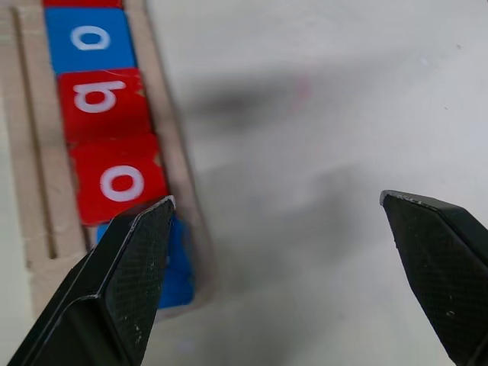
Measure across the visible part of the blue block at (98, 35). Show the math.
Actual span: about 3.4 cm
Edge pixels: (49, 41), (128, 33)
Apparent span = sqrt((128 - 49)^2 + (41 - 33)^2) = 79 px
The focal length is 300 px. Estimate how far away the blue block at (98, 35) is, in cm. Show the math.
Distance = focal length * actual span / apparent span = 300 * 3.4 / 79 = 12.9 cm
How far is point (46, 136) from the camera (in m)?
0.126
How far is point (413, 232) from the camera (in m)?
0.085
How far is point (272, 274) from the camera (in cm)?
14.4
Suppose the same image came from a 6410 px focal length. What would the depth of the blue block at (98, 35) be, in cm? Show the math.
Distance = focal length * actual span / apparent span = 6410 * 3.4 / 79 = 275.9 cm
